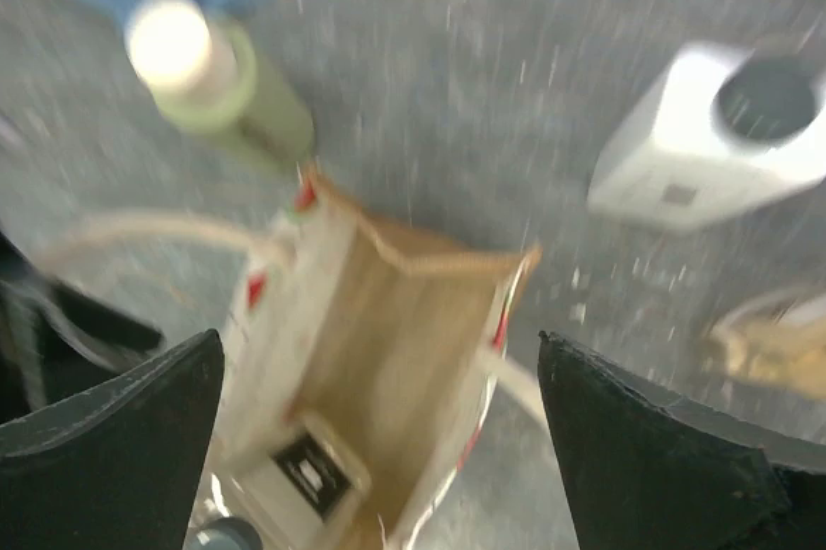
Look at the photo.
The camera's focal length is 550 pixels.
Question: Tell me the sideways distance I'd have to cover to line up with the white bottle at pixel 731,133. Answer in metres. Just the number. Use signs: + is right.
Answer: 0.167

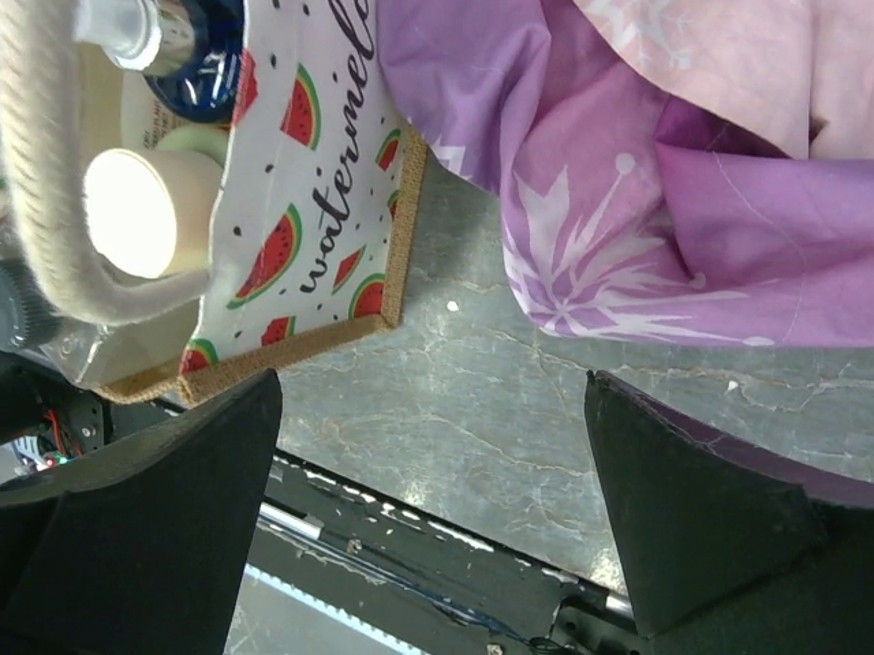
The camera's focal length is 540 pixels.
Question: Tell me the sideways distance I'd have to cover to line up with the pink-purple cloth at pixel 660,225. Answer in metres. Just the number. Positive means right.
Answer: 0.107

